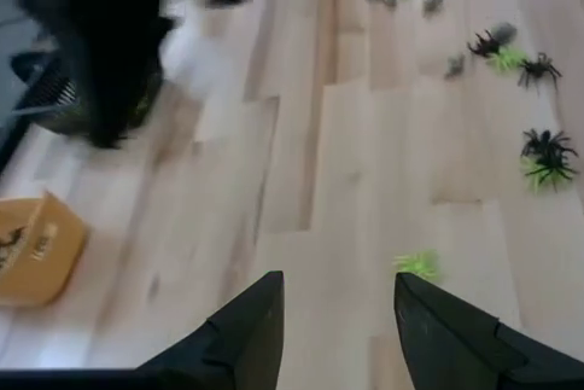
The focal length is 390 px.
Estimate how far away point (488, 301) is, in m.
0.228
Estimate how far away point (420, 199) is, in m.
0.277
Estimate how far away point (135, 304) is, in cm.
30.9
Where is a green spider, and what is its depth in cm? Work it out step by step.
Pixel: (416, 262)
Endpoints: (396, 271), (440, 264)
Size in the image = sqrt((440 - 396)^2 + (271 - 264)^2) = 45 px
Real size: about 2.8 cm
Distance from the camera = focal length * real size / size in the image = 390 * 2.8 / 45 = 24.3 cm
